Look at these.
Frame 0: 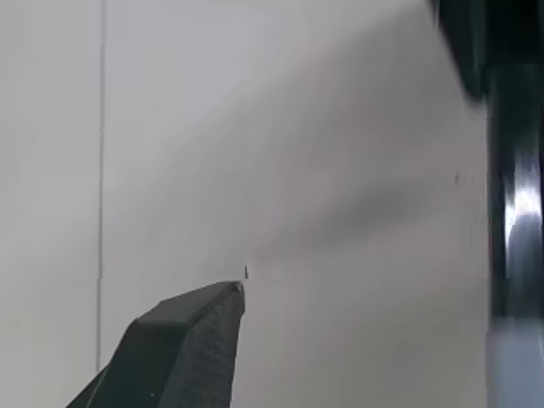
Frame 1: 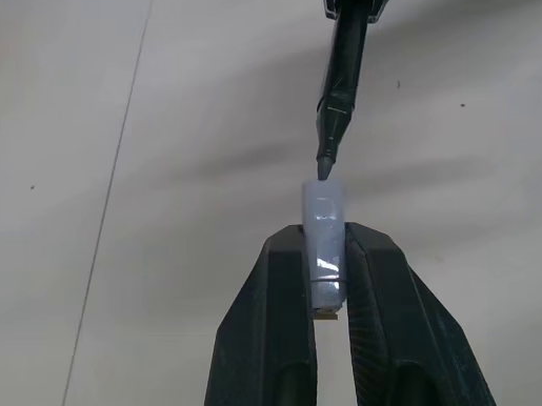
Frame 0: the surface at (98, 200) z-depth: 0.31 m
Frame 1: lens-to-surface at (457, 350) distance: 0.06 m
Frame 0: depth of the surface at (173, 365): 0.07 m
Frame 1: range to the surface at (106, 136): 0.33 m
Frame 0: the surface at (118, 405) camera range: 0.07 m
